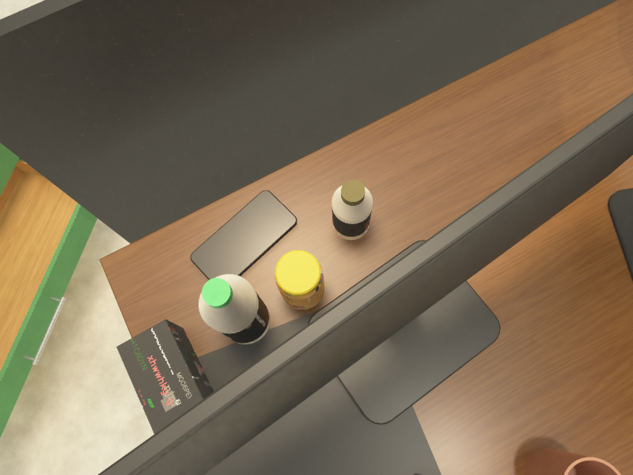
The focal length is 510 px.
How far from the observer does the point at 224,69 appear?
717mm

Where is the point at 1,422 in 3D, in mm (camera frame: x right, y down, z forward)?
(-722, 423, 1170)

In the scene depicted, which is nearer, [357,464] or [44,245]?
[357,464]

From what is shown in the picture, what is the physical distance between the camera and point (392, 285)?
0.223 m

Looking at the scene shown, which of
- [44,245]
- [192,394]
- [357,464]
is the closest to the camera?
[192,394]

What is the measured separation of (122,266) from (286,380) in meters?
0.541

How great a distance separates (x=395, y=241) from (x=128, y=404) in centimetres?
101.8

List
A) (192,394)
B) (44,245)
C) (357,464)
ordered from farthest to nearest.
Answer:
(44,245), (357,464), (192,394)

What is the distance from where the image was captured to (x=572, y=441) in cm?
64.2

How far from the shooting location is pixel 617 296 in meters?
0.696

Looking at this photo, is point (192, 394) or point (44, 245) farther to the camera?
point (44, 245)

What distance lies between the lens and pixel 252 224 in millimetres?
741

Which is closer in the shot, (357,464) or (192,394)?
(192,394)

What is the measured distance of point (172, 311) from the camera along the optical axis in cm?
71.4

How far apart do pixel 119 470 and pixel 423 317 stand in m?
0.533

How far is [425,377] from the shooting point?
66.3 cm

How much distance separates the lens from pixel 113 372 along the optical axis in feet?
4.676

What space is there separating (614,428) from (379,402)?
0.974 feet

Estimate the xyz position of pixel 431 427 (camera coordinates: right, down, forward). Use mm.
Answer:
(147, 243, 653)

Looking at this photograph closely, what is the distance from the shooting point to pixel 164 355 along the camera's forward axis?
0.618 meters

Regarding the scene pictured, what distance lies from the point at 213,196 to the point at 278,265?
17.58 inches

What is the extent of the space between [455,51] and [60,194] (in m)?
1.056

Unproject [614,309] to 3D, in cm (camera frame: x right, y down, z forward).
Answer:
(40.3, 9.7, 69.1)
